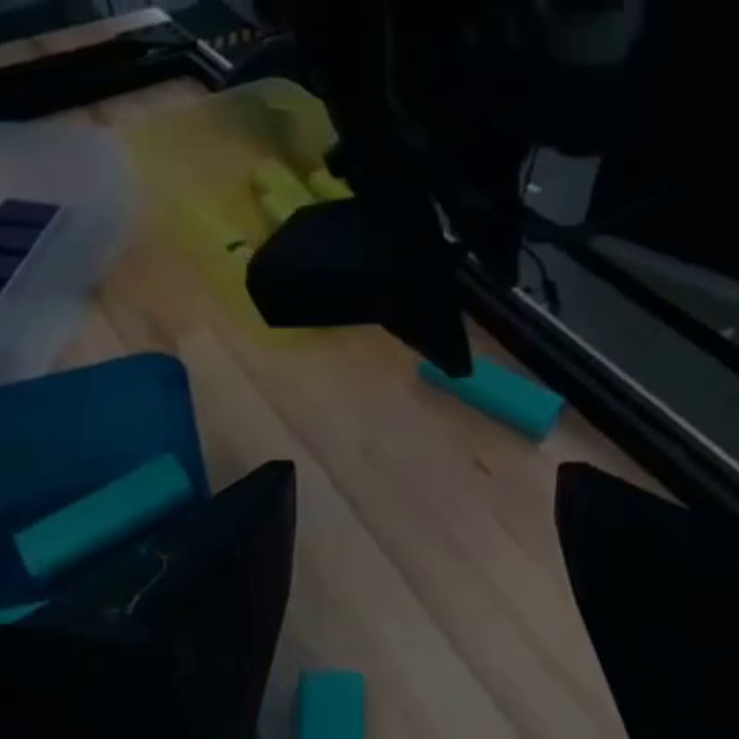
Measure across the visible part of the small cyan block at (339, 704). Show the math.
Real size: about 2.5 cm
Edge pixels: (296, 704), (364, 704)
Size in the image = 364 - 296 = 68 px
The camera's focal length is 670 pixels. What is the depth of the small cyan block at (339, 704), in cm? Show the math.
Depth = focal length * real size / size in the image = 670 * 2.5 / 68 = 24.6 cm
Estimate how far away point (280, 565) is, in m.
0.09
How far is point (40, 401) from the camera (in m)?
0.29
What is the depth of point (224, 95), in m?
0.46
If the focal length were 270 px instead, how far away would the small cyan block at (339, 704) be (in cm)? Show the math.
Depth = focal length * real size / size in the image = 270 * 2.5 / 68 = 9.9 cm
